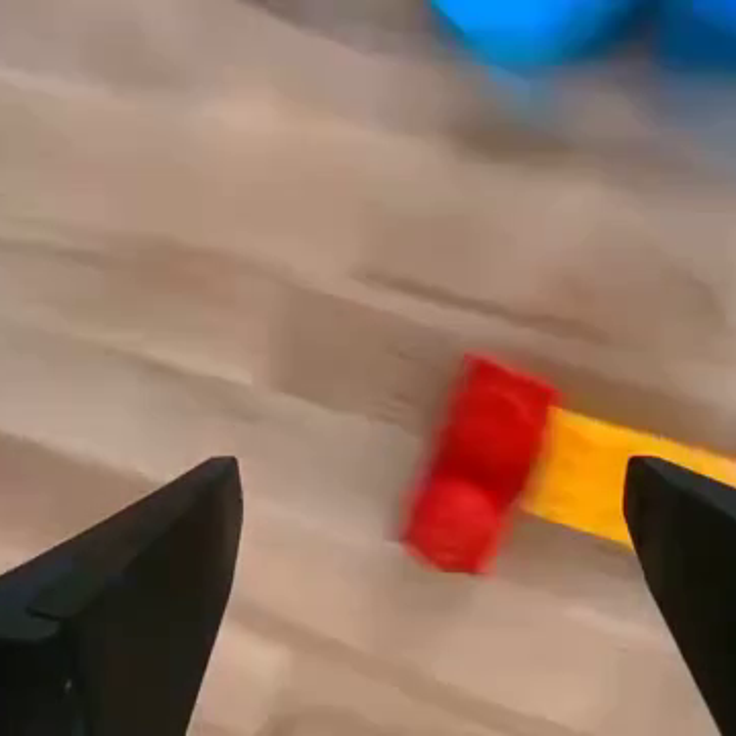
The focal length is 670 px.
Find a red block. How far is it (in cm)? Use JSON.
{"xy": [491, 438], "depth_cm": 19.4}
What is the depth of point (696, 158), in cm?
20.3
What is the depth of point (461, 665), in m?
0.221
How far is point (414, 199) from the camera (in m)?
0.222
